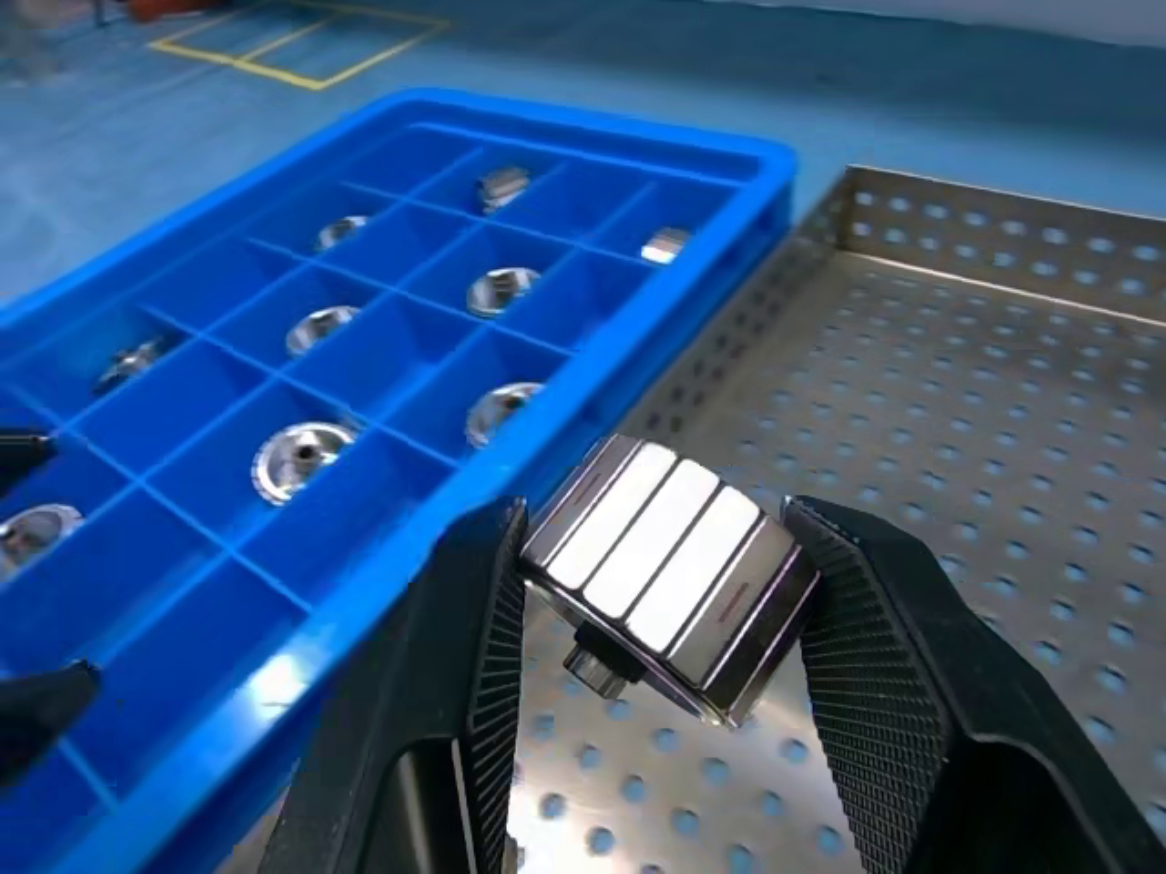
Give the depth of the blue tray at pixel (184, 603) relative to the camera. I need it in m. Around 0.207 metres.
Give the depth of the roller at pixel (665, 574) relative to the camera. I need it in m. Around 0.085 metres.
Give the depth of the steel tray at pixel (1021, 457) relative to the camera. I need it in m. Around 0.260 metres.
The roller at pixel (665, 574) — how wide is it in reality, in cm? My estimate is 3.4 centimetres.
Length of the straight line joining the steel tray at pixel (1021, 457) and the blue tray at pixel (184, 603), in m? The distance is about 0.283 metres.
